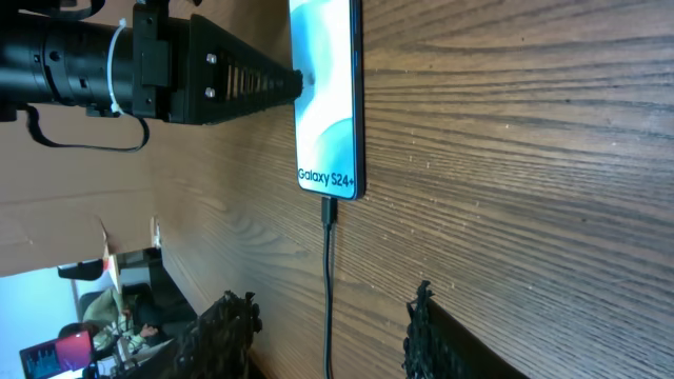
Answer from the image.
**Question:** Depth order question: does the spot at (31, 211) come after the spot at (273, 62) going away from the camera? Return a boolean.
**Answer:** true

**Question:** Depth order question: does the spot at (82, 301) come after the spot at (301, 161) going away from the camera? Return a boolean.
**Answer:** true

**Question:** Depth order question: does the spot at (531, 264) come after the spot at (38, 230) going away from the camera? Return a boolean.
**Answer:** false

**Question:** What's the 3D distance the spot at (531, 264) to the spot at (82, 301), in centimeters?
**Answer:** 366.4 centimetres

**Question:** If you measured straight from the spot at (301, 161) to the spot at (38, 230) with a ruler, what would you get, in centimeters?
**Answer:** 71.2 centimetres

